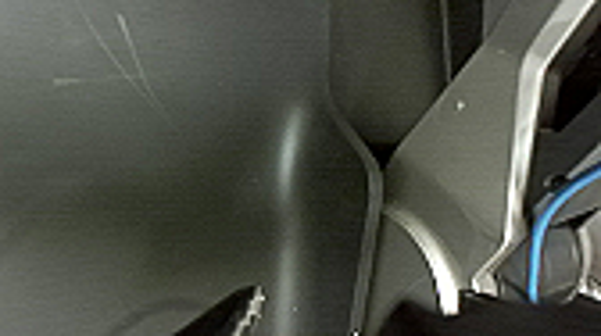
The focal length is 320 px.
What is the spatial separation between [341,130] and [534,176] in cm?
9.4

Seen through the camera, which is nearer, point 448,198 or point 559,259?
point 448,198

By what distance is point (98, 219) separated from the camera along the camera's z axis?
0.14 metres

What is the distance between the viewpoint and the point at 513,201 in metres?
0.14

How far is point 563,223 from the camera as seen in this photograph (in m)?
0.22

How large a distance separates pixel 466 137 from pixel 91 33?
0.17 m

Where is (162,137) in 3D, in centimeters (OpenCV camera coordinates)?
(-6.3, -1.9, 15.1)

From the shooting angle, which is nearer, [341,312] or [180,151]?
[180,151]

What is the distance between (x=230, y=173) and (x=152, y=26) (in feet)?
0.26

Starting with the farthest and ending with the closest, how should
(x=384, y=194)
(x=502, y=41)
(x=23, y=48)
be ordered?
(x=384, y=194)
(x=502, y=41)
(x=23, y=48)

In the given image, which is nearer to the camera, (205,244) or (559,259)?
(205,244)

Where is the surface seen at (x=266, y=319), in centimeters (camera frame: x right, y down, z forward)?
(-1.8, 8.6, 19.2)

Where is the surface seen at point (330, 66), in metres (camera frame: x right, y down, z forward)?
(0.027, -0.084, 0.243)

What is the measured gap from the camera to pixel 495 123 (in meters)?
0.15

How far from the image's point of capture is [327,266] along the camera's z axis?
189 mm

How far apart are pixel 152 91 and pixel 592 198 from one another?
233 millimetres

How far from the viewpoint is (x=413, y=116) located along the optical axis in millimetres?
298

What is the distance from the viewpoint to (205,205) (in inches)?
6.53

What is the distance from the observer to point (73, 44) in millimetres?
129

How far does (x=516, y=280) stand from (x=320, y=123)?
0.14 meters

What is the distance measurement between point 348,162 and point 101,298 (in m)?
0.14

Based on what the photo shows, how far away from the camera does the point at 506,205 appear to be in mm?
142

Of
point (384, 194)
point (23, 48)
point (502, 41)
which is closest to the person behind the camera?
point (23, 48)
